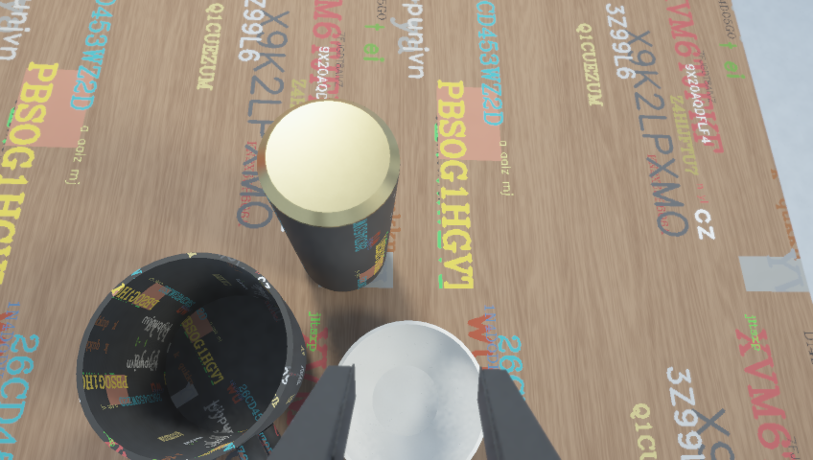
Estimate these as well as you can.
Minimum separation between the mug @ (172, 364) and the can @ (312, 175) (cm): 1.9 cm
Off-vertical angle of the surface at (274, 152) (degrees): 90 deg
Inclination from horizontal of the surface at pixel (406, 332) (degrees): 59 deg
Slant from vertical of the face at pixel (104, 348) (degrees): 1 deg
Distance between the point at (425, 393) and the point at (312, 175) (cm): 16.0 cm
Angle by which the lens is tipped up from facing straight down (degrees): 19 deg
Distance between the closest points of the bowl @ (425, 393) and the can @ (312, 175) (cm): 2.8 cm
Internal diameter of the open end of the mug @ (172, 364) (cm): 8.2 cm
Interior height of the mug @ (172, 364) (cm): 7.6 cm
